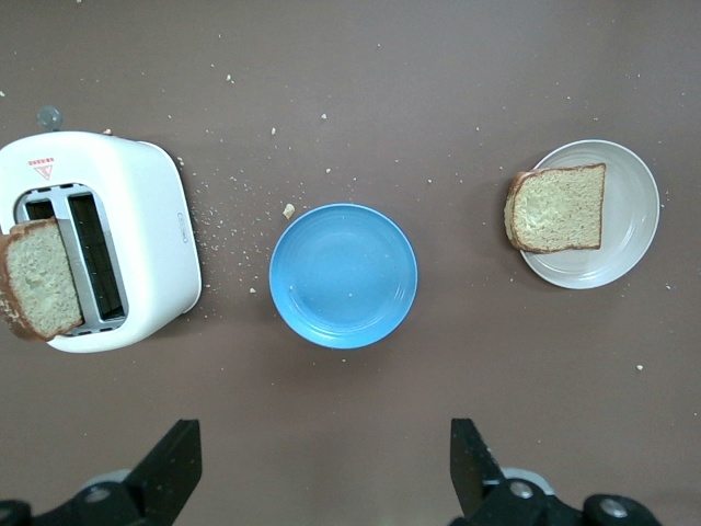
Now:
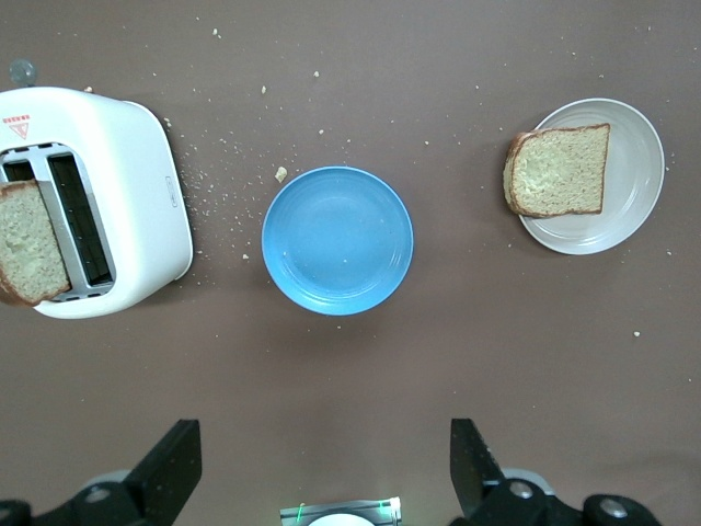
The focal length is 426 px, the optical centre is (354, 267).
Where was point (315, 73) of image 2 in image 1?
[323, 116]
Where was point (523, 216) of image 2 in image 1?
[524, 251]
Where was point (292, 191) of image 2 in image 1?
[300, 227]
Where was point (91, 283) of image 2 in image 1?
[103, 317]
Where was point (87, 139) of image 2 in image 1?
[105, 179]
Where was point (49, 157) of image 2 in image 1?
[70, 196]
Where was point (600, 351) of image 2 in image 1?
[604, 384]
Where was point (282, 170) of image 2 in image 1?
[289, 207]
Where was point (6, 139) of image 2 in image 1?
[30, 180]
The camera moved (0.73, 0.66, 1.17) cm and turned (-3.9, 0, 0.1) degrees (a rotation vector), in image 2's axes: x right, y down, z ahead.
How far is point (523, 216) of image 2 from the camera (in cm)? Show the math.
In image 1: (524, 251)
Lens distortion: small
Corrected for the turn = (524, 251) rotated by (3.9, 0, -0.1) degrees = (525, 222)
Disparity in y = 222 - 216 = 6 px, too small to triangulate
Depth ~ 55.7 cm
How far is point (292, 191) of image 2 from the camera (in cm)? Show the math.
In image 1: (300, 227)
Lens distortion: small
Corrected for the turn = (300, 227) rotated by (3.9, 0, -0.1) degrees = (299, 198)
Disparity in x = 299 - 292 = 7 px, too small to triangulate
Depth ~ 54.6 cm
